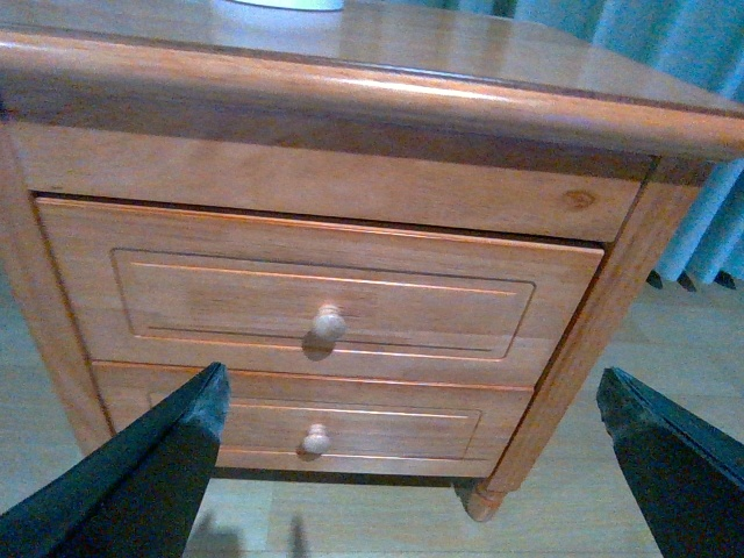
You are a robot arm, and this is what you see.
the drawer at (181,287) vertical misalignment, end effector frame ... down 9.2 cm
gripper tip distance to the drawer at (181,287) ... 26.1 cm
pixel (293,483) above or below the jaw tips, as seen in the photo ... below
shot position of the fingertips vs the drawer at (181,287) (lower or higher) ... lower
